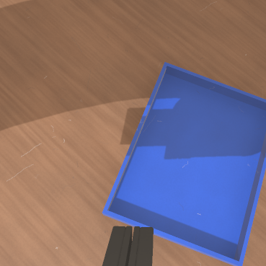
The camera sees the tray at pixel (196,164) at a depth of 8 inches.
Out of point (66,208) and point (47,3), the one further from the camera is point (47,3).
Point (119,23) and the tray at pixel (196,164) sit about 5 inches from each other.
